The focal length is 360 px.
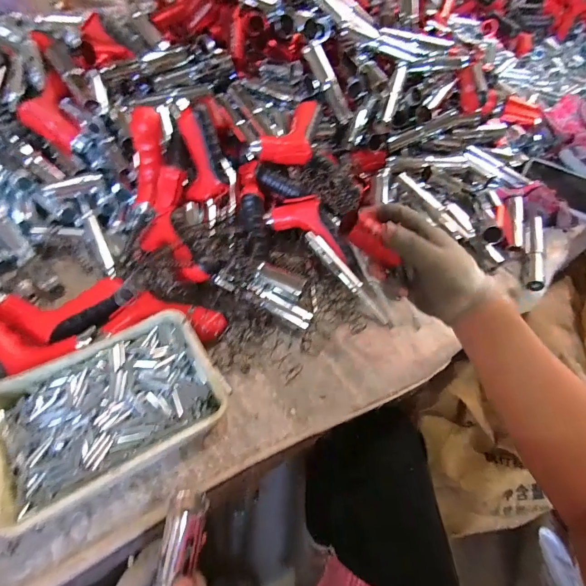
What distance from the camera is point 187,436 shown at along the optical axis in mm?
322

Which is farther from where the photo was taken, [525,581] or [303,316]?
[525,581]

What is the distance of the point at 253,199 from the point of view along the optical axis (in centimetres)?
47.3

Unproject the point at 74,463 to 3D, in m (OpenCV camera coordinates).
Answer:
(-0.191, 0.149, 0.316)

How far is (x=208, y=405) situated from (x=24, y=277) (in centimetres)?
28.9

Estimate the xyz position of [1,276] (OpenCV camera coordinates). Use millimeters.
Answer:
(-365, -21, 453)

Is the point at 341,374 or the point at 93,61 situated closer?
the point at 341,374

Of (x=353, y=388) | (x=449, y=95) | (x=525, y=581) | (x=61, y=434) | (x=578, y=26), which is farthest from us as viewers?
(x=578, y=26)

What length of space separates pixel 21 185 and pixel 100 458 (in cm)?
39.2

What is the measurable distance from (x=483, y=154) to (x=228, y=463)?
0.642 meters

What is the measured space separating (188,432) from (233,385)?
0.271 feet

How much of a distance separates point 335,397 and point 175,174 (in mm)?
331

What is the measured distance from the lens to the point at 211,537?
78.1cm

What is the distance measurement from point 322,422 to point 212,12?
26.64 inches

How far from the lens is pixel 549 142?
718mm

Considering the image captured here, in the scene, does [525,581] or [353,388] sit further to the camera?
[525,581]

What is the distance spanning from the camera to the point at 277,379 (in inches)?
16.17

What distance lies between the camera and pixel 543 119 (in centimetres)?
73.1

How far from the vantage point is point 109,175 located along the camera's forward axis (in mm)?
521

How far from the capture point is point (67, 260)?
0.491 meters

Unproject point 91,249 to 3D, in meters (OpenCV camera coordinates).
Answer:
(-0.271, -0.059, 0.486)

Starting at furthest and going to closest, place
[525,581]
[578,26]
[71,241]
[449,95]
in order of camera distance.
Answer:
[578,26] > [525,581] > [449,95] > [71,241]

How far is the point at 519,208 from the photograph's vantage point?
0.604m
